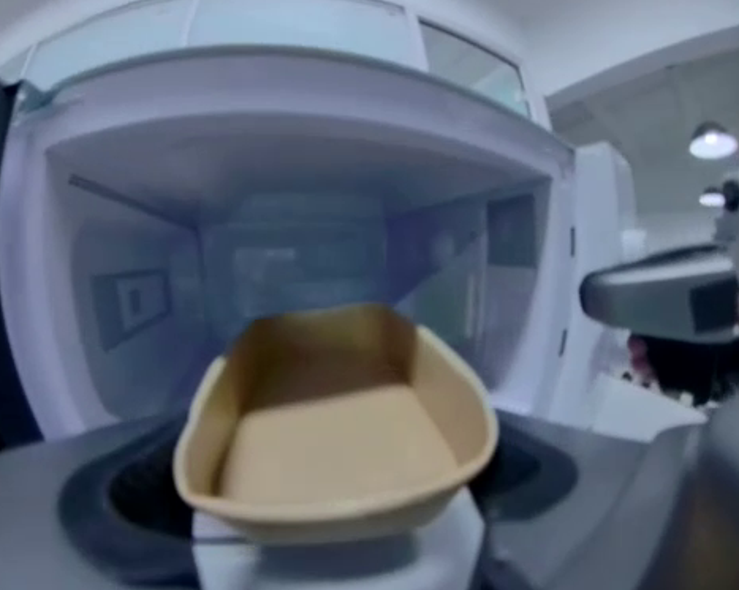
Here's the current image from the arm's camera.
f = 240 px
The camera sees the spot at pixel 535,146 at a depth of 12.5 centimetres.
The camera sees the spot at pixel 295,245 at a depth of 33.1 centimetres.
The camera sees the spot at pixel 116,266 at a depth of 12.1 centimetres.
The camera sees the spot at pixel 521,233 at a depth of 17.2 centimetres.
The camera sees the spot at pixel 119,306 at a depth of 12.6 centimetres.
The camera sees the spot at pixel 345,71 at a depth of 7.7 centimetres.
